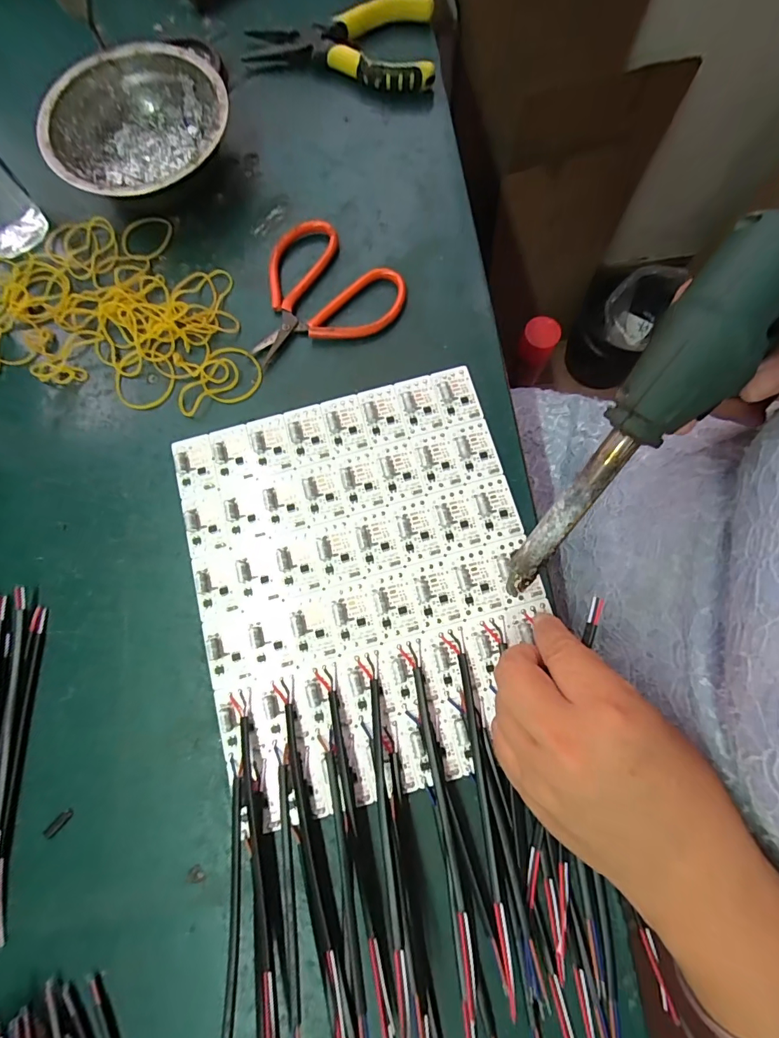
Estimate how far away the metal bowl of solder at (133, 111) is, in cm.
31.1
